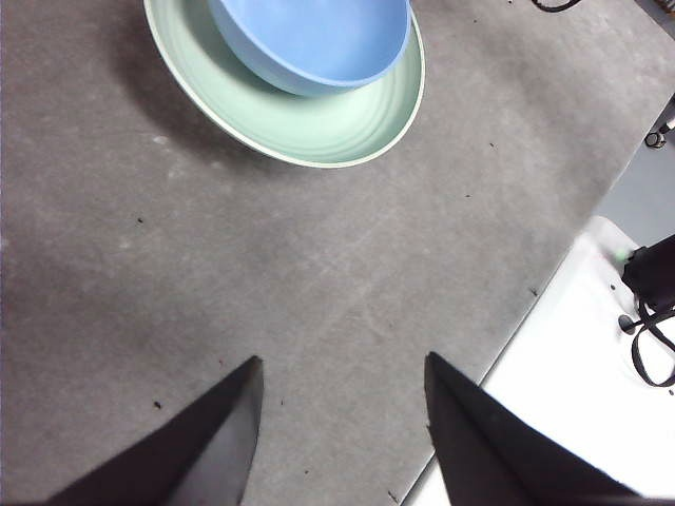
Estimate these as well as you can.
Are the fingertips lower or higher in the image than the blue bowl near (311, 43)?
lower

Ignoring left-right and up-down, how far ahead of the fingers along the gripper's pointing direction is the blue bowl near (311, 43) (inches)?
12.4 inches

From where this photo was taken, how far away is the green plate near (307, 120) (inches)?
15.2 inches

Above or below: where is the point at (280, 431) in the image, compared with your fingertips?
below

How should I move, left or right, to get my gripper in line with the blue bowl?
left

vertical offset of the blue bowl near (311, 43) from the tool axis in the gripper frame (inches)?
3.7 inches up

